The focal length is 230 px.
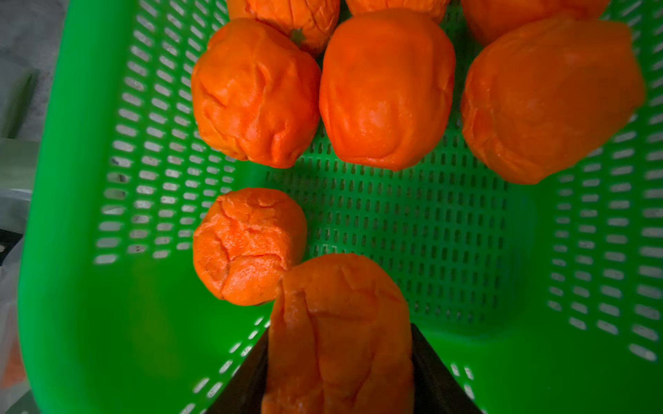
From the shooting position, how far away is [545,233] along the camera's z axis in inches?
5.34

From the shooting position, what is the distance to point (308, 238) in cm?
16.8

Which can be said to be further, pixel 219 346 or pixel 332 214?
pixel 332 214

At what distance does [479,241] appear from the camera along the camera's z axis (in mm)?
151

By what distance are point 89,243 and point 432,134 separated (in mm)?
170

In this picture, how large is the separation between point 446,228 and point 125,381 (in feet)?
0.599

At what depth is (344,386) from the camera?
6.2 centimetres

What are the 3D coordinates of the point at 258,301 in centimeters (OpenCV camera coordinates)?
(-4.3, 4.9, 12.7)

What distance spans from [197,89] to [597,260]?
209 mm

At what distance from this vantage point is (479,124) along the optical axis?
0.393 ft

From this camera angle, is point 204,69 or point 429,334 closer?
point 204,69

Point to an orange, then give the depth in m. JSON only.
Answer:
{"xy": [339, 333], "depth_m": 0.068}

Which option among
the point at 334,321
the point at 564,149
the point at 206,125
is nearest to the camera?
the point at 334,321

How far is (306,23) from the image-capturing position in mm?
133

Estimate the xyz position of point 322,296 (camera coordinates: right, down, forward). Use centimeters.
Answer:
(-0.5, 2.7, 7.4)

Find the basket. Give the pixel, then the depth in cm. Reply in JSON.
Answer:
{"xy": [90, 322], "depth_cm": 10.5}

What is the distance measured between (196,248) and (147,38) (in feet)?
0.343

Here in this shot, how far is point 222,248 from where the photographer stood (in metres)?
0.126

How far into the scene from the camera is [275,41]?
0.119 meters
